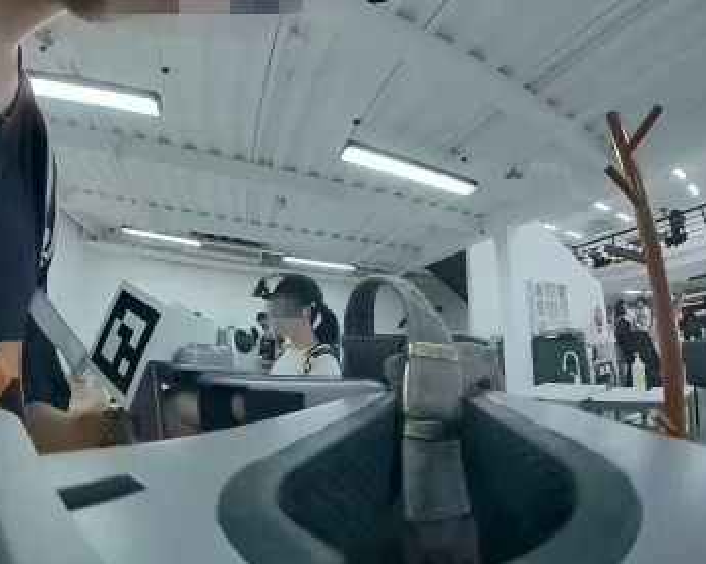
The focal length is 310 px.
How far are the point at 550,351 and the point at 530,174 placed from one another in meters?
1.846

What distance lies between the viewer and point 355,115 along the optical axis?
6.882 ft

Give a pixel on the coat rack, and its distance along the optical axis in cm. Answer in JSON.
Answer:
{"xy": [660, 296], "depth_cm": 33.5}

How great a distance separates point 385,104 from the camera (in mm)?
1948

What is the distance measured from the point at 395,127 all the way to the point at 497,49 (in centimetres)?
98.6

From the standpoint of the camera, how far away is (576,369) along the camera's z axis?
7.656 ft

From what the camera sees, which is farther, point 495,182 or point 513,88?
point 495,182

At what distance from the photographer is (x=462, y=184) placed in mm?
2302

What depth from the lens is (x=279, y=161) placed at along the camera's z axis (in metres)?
2.833

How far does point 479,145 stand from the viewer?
2247 millimetres

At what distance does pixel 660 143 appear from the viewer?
5.041ft

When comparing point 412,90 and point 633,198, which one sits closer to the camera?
point 633,198

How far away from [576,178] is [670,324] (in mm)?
2835

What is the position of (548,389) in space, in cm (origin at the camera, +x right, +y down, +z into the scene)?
(175.0, 107.6, 244.7)

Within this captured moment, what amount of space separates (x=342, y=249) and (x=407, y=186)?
5.434 feet

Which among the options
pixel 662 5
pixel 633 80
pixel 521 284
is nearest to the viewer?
pixel 662 5

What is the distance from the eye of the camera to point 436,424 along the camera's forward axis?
9.7 cm

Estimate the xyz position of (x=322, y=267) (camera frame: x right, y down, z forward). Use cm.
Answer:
(-46.8, -21.3, 481.5)
